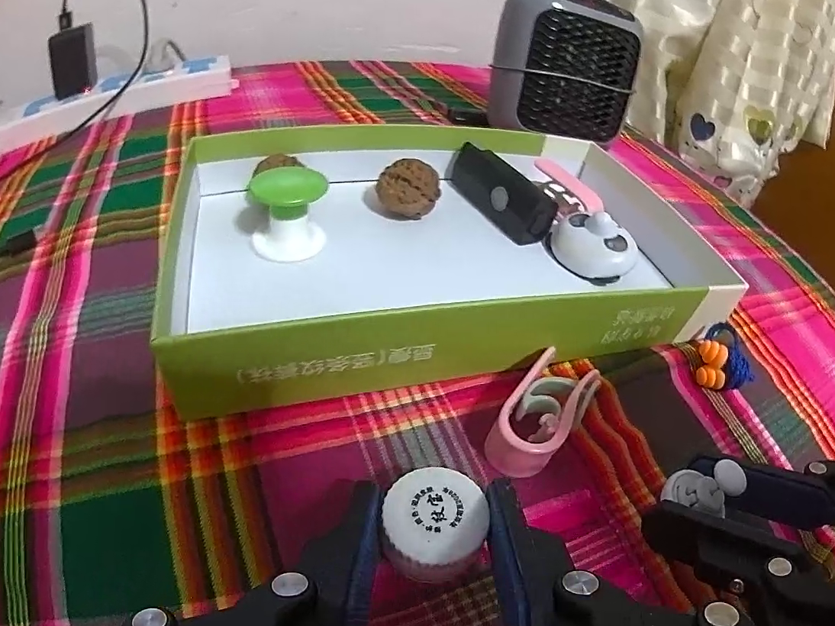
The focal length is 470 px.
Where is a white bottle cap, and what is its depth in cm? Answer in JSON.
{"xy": [433, 514], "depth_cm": 10.9}
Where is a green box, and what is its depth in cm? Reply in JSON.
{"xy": [222, 363], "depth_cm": 11.8}
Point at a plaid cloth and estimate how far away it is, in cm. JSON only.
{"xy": [43, 497], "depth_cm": 10.5}
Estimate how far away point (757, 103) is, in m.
0.579
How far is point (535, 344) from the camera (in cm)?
15.8
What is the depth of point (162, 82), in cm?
29.3
